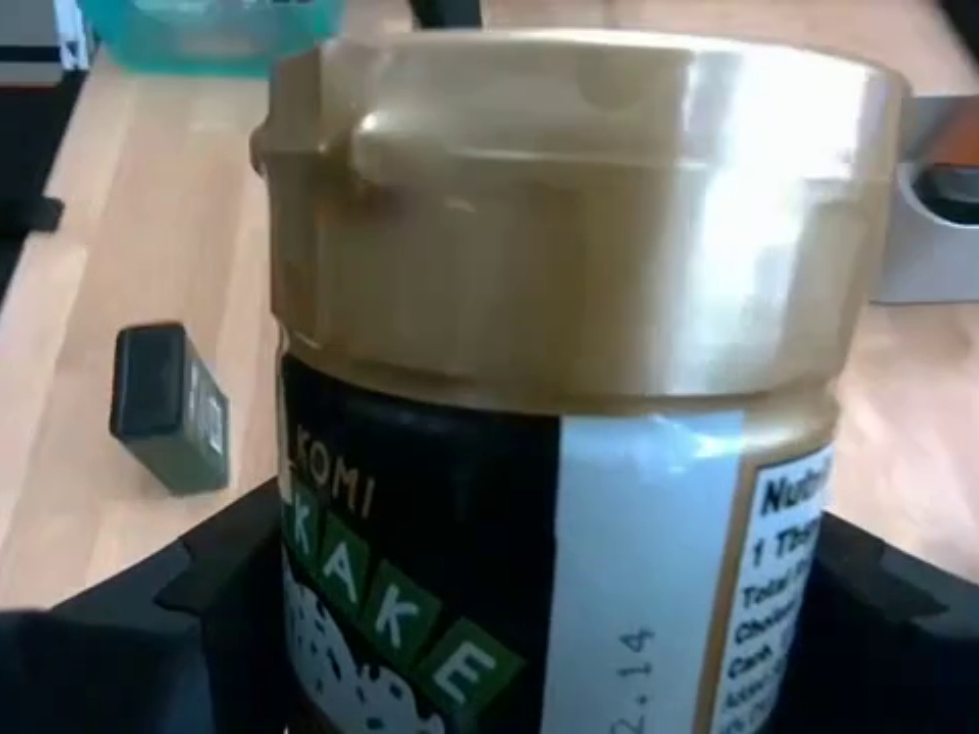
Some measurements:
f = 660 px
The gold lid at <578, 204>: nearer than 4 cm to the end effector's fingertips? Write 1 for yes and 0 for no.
0
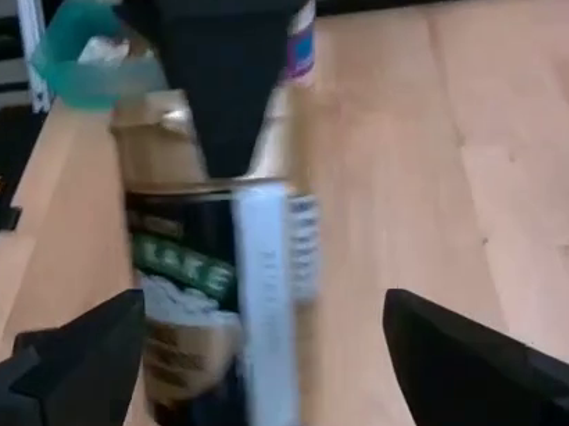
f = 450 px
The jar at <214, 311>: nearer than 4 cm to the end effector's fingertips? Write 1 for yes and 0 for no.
1
